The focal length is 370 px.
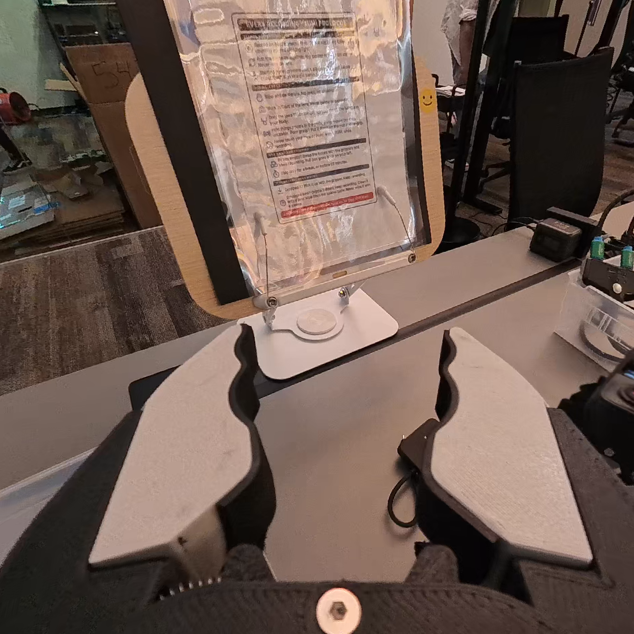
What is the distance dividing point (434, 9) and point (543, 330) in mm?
5175

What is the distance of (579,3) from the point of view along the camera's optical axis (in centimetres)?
349.8

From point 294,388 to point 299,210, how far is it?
0.738 ft

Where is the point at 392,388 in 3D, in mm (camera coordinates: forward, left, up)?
(487, -103, -99)

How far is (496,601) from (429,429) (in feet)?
1.258

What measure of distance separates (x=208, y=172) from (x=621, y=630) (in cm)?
41.1

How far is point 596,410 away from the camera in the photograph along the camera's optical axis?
19.6 centimetres

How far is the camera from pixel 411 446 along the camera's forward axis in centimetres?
38.7

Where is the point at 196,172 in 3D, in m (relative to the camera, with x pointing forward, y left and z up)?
(0.383, 0.111, 0.133)

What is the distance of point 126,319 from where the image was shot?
6.205 ft

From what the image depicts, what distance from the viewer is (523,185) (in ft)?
3.186

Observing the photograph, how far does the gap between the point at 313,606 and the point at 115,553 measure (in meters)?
0.034

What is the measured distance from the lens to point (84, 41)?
5.687 m

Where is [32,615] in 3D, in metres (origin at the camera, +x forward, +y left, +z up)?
(0.052, 0.039, -0.042)

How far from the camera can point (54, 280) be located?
2242 mm

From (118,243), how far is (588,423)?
2.782 metres

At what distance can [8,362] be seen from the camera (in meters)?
1.715

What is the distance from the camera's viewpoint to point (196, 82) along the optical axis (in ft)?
1.201
